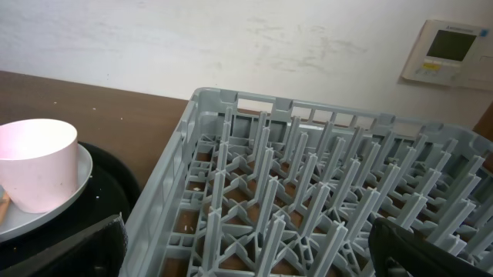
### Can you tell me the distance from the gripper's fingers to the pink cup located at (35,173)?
24.7 cm

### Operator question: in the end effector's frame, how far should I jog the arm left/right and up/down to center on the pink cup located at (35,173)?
left by 20.2 cm / down by 5.9 cm

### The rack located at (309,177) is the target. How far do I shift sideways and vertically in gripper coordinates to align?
right by 8.4 cm / down by 11.4 cm

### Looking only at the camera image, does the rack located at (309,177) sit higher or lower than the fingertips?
higher

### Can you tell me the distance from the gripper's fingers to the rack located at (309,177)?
25.2 cm

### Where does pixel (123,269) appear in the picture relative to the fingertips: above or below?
below

